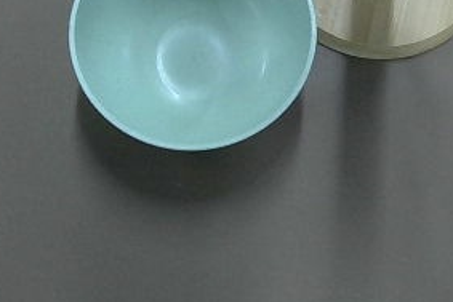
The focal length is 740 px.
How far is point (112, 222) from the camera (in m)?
0.43
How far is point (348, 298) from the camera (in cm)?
42.5
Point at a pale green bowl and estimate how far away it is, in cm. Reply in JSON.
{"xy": [192, 18], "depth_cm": 45.3}
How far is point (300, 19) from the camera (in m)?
0.42
